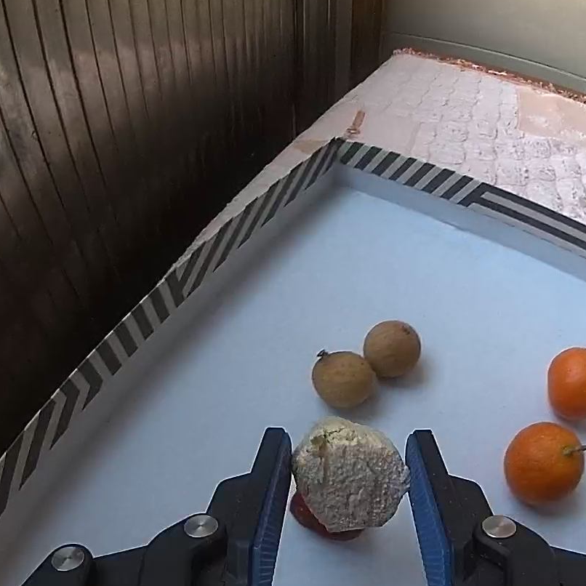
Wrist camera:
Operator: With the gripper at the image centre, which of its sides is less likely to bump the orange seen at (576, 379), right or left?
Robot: Left.
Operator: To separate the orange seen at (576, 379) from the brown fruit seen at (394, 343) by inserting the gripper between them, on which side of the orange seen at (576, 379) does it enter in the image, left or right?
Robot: Left.
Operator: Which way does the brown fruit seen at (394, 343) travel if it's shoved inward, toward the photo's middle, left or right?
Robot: Left.
